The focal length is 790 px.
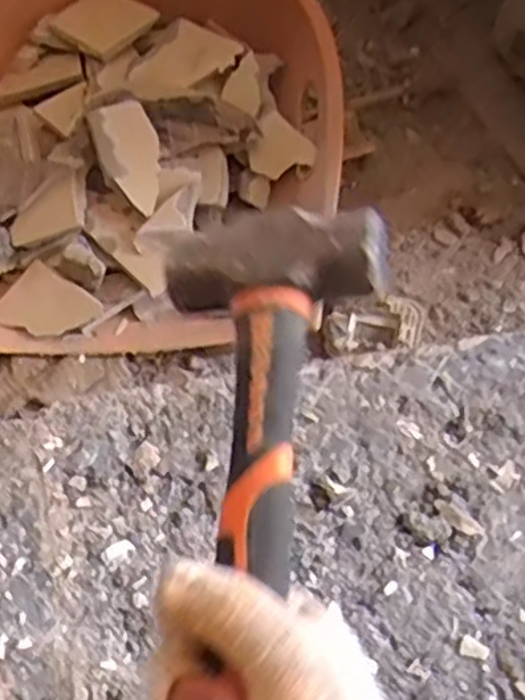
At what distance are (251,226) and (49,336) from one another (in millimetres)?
373

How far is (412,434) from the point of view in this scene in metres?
0.621

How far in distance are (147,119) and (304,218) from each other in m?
0.386

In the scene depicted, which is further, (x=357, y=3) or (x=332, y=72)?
(x=357, y=3)

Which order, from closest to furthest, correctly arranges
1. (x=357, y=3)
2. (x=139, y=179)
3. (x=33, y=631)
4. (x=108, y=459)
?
(x=33, y=631)
(x=108, y=459)
(x=139, y=179)
(x=357, y=3)

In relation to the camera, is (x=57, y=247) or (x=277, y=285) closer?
(x=277, y=285)

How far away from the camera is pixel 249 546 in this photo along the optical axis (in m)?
0.330

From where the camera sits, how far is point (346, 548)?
22.44 inches

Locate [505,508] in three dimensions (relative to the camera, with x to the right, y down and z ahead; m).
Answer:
(0.181, 0.120, 0.603)

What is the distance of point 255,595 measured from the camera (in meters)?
0.303

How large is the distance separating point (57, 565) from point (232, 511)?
0.248 m

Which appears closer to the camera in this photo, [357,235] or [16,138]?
[357,235]

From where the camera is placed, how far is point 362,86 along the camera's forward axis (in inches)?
38.11

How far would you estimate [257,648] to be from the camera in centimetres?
28.9

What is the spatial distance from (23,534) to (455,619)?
310 mm

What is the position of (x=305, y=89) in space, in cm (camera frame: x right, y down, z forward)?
(3.9, -24.4, 78.0)

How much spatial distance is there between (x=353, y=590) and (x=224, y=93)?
492 mm

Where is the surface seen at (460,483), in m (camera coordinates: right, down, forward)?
(0.149, 0.102, 0.607)

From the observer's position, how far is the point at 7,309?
71.8cm

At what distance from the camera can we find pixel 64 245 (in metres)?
0.716

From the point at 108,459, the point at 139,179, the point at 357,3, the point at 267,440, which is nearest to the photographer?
the point at 267,440

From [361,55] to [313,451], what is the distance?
58.7cm

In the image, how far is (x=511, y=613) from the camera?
563 mm
